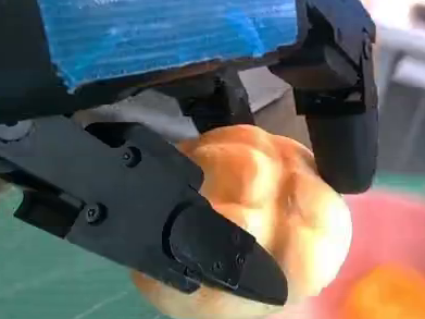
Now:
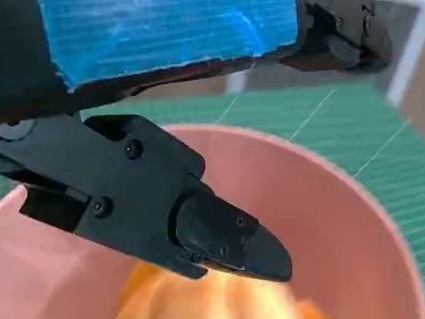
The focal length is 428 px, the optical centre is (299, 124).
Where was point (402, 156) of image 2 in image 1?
out of view
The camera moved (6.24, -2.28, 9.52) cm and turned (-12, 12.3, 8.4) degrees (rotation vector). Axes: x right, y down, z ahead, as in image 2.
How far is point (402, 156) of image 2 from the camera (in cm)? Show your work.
In image 1: out of view, so can't triangulate
Depth by eye ≈ 41.9 cm
